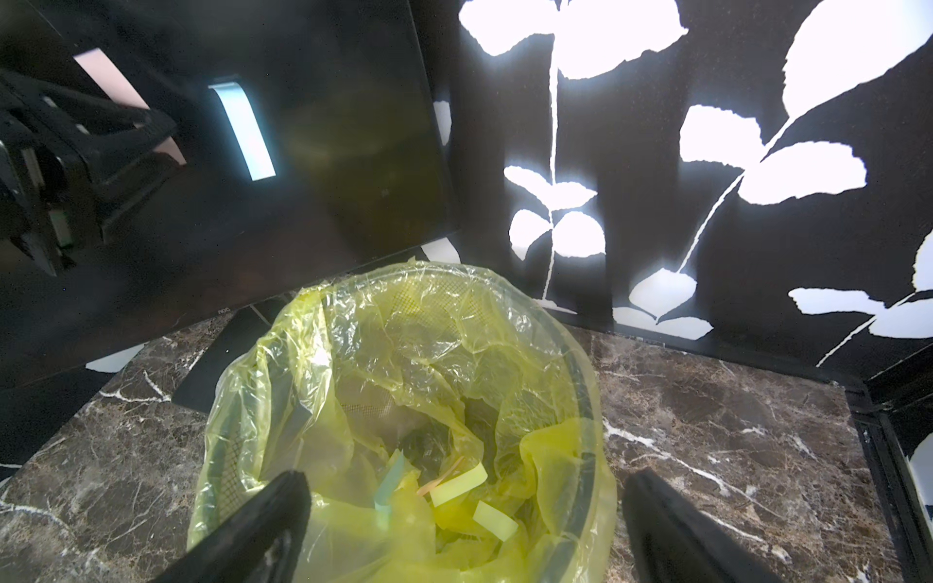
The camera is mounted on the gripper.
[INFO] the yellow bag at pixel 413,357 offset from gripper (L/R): Left: 5.3 cm.
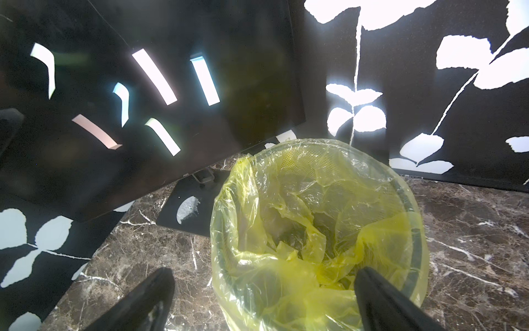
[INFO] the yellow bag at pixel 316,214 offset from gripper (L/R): Right: 11.9 cm.
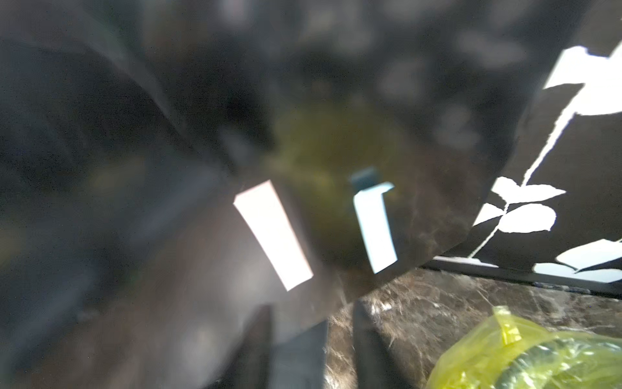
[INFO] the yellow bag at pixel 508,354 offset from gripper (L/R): Right: 16.1 cm.
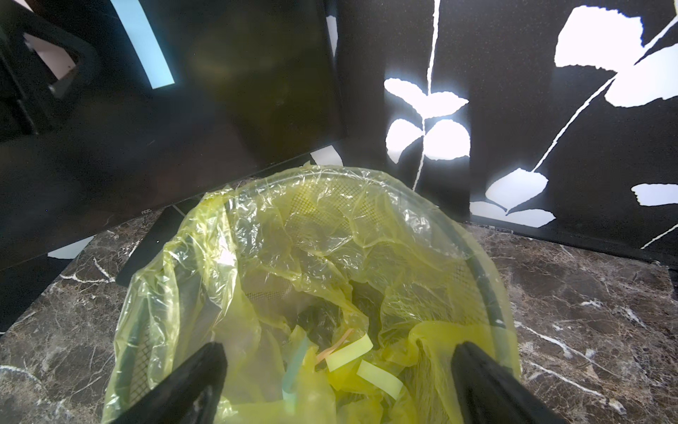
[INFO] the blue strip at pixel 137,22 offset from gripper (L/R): Left: 16.5 cm.
